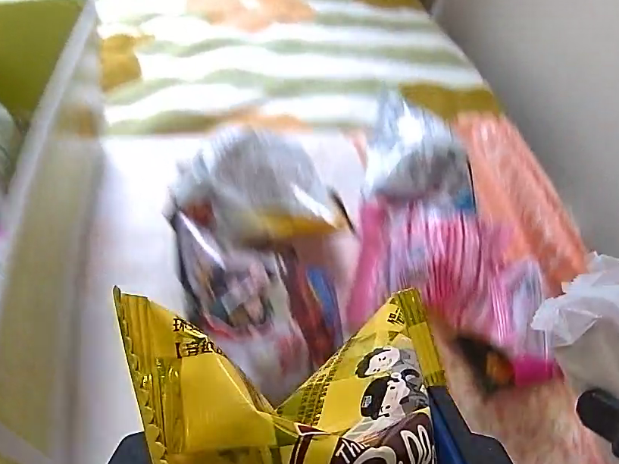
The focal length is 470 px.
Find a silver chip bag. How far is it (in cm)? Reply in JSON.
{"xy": [416, 155], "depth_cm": 31.4}
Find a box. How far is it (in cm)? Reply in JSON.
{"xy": [32, 53], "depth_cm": 27.5}
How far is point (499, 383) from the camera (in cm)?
29.6
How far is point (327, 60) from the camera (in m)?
0.815
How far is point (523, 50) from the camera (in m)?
0.894
